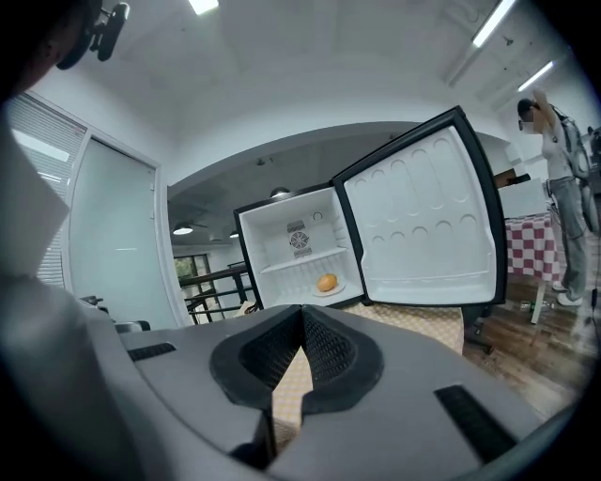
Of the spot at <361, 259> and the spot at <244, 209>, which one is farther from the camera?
the spot at <244, 209>
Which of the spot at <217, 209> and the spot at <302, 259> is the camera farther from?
the spot at <217, 209>
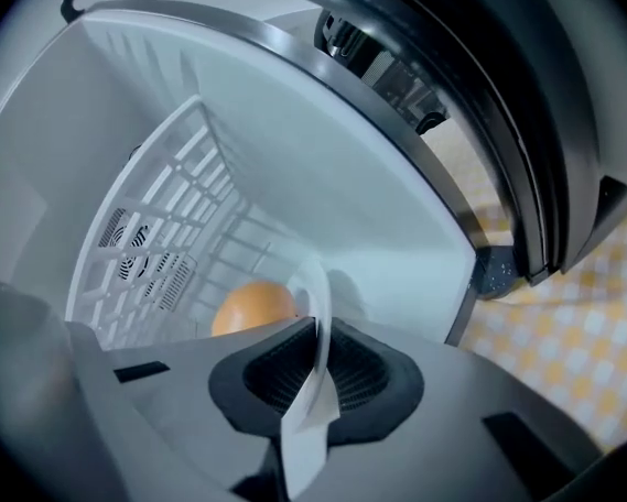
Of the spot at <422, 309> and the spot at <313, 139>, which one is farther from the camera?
the spot at <422, 309>
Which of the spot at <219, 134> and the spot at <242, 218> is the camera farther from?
the spot at <242, 218>
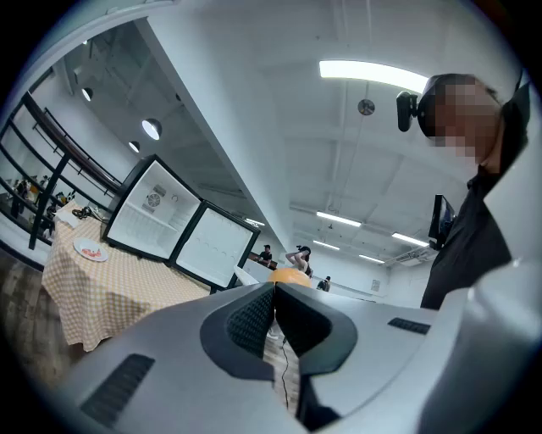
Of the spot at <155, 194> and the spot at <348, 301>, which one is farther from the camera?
the spot at <155, 194>
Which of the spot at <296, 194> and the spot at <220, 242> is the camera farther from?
the spot at <296, 194>
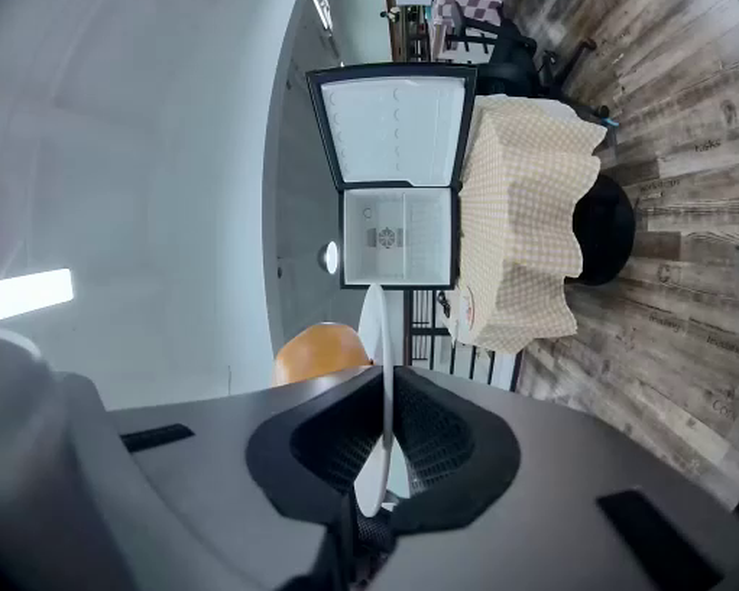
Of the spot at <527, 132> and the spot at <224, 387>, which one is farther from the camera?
the spot at <224, 387>
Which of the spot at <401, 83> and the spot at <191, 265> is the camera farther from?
the spot at <191, 265>
